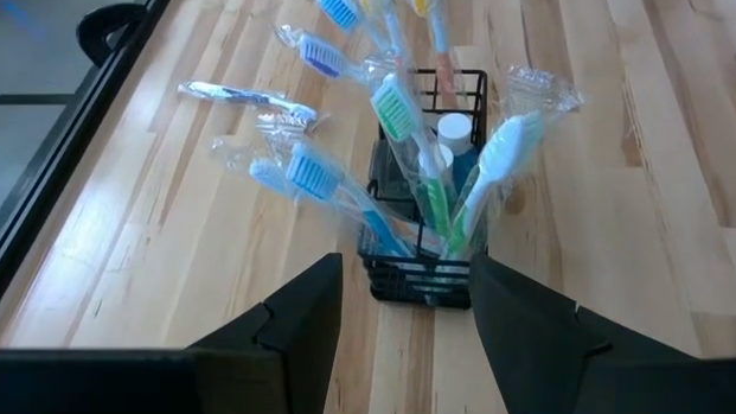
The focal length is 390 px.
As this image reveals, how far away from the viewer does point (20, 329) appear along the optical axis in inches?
13.58

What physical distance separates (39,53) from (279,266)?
2.62m

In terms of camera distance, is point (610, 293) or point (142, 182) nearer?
point (610, 293)

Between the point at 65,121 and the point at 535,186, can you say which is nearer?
the point at 535,186

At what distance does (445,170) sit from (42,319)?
1.263ft

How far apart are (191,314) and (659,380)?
13.70 inches

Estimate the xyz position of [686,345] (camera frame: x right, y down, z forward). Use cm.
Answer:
(22.1, 9.6, 26.1)

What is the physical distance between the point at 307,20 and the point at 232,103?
0.510 feet

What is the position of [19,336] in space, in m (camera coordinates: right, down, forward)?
(-0.312, 0.116, 0.342)

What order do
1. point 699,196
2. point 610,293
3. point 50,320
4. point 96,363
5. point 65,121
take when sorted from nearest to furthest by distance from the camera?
point 96,363 → point 610,293 → point 699,196 → point 50,320 → point 65,121

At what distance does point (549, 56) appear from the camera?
1.362ft

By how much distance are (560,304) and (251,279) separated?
30.2 centimetres

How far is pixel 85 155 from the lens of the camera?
17.44 inches

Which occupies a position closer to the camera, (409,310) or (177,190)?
(409,310)

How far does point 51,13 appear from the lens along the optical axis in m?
2.31

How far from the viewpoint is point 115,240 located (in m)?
0.38

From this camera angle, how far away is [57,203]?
41.3 cm

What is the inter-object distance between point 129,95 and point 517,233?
1.586 ft

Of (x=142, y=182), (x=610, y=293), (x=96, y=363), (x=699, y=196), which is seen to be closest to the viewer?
(x=96, y=363)

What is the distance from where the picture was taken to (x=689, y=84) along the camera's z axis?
370 millimetres

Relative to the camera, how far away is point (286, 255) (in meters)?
0.34

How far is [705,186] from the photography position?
317 millimetres

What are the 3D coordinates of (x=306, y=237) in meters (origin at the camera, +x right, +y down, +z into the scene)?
(-0.056, 0.028, 0.350)
